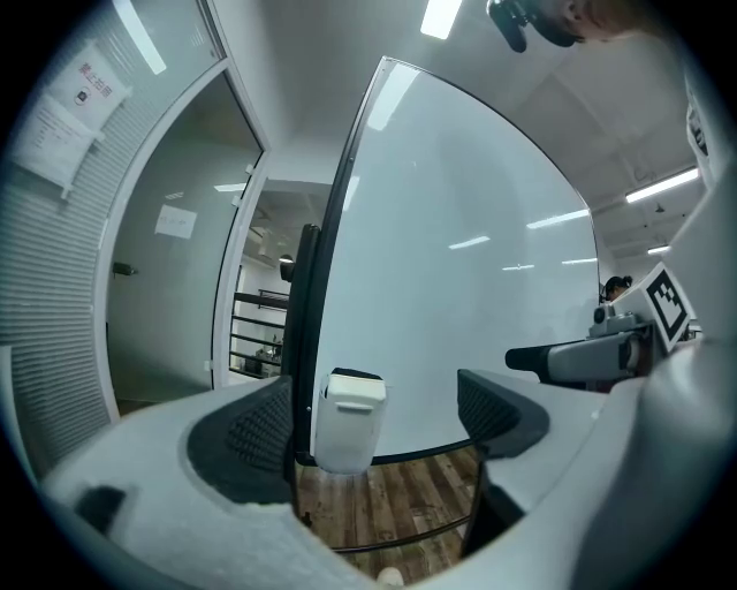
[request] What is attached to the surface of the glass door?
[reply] A sheet of paper
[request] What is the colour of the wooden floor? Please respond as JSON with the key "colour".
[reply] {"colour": "brown"}
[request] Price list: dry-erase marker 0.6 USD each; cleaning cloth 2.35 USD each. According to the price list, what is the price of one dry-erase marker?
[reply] 0.6 USD
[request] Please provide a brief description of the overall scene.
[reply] The photo is a wide-angle view of an indoor workspace, with a large whiteboard standing in the centre and gripper jaws in the foreground. A glass door stands to the left, and a pale container is in front of the lower part of the board. Parts of people are visible towards the right side.
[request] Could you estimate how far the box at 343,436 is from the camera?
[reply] 13.2cm
